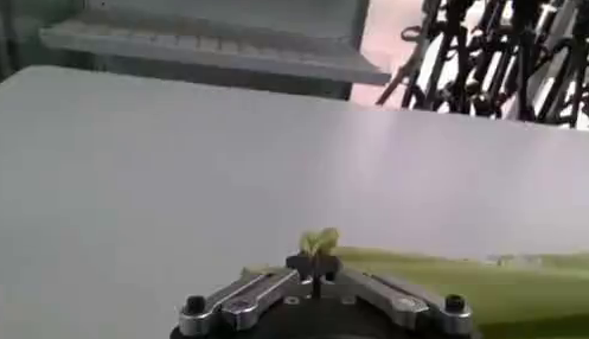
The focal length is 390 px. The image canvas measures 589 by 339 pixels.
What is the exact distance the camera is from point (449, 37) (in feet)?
4.078

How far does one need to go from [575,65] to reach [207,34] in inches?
51.52

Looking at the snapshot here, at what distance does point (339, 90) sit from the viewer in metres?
1.443

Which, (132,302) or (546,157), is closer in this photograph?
(132,302)

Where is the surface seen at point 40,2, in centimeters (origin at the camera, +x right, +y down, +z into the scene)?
(-61.1, -40.1, 92.1)

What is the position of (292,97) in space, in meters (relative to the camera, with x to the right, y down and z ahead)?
(-0.004, -0.107, 0.583)

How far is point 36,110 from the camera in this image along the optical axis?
0.398 m

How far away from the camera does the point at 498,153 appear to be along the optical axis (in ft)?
1.746

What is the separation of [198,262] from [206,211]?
2.23 inches

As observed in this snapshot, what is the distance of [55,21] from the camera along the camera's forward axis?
0.991m

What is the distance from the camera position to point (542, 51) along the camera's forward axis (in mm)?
1480

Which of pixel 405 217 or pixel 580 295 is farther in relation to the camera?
pixel 405 217

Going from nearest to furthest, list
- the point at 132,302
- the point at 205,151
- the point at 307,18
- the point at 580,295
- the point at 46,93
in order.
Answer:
the point at 132,302 < the point at 580,295 < the point at 205,151 < the point at 46,93 < the point at 307,18

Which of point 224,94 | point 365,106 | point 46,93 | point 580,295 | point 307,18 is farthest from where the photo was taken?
point 307,18

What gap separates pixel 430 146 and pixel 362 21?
3.245 feet

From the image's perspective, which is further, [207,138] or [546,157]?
[546,157]

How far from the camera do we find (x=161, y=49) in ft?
3.191

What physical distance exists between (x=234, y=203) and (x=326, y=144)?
174 mm

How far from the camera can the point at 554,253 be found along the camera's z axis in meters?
0.333

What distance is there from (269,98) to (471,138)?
297 millimetres

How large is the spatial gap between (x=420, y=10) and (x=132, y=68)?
3.382 feet

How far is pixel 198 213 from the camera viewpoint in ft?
0.971

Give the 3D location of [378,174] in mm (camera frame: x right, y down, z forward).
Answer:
(88, 6, 410)
